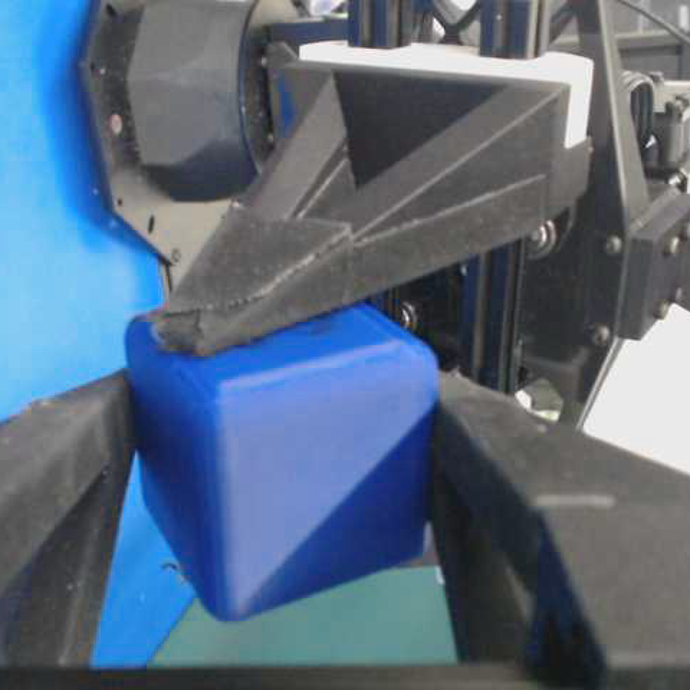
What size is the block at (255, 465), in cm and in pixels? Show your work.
Actual size: about 4.6 cm
Endpoints: (143, 474), (427, 452)
Size in pixels = sqrt((427 - 143)^2 + (474 - 452)^2) = 285 px
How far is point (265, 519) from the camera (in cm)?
13.6
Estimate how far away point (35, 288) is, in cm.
49.7
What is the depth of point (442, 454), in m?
0.131
